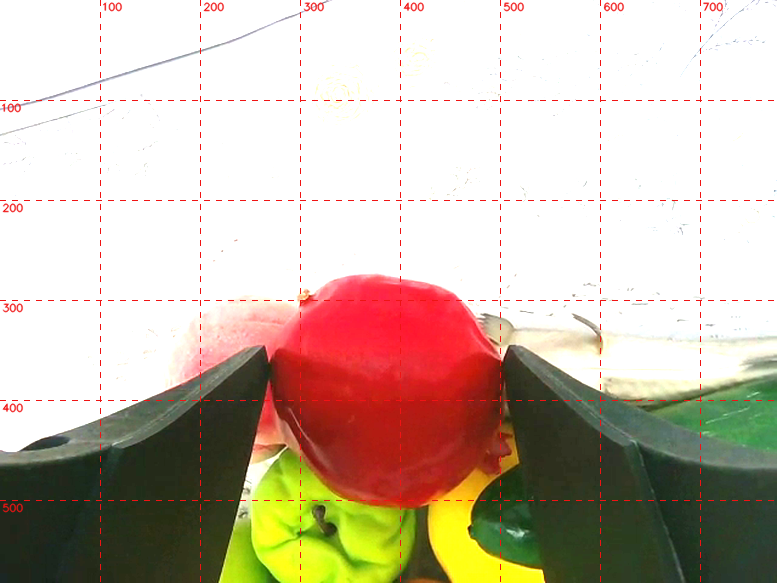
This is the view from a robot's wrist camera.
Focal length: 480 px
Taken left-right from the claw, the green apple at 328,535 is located 2 cm to the left.
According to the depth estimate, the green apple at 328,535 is 17 cm from the camera.
